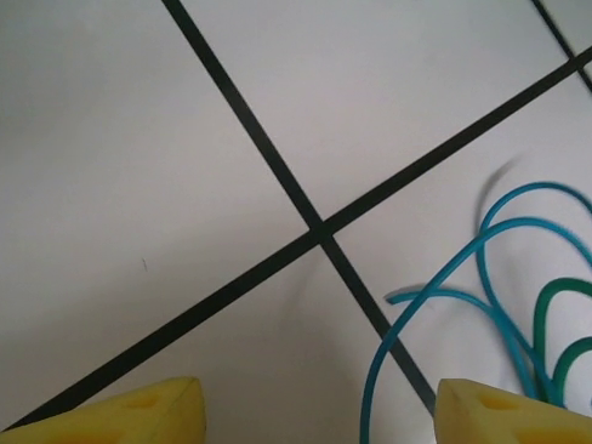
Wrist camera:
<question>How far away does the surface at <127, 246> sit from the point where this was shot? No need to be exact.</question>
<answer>It's about 10 cm away.</answer>
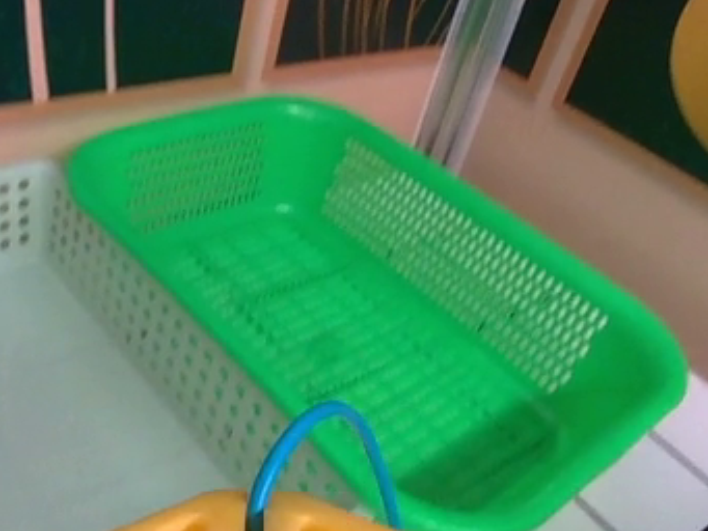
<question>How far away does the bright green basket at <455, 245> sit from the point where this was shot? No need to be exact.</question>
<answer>It's about 62 cm away.</answer>
